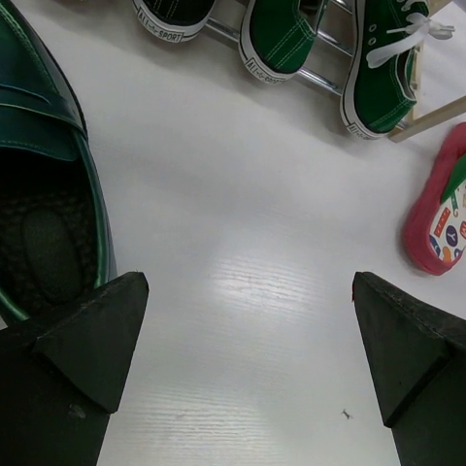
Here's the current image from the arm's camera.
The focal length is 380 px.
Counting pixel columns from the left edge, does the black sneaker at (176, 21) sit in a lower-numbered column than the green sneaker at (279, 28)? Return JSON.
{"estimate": "yes"}
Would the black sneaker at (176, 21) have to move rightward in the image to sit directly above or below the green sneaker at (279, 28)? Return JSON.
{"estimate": "yes"}
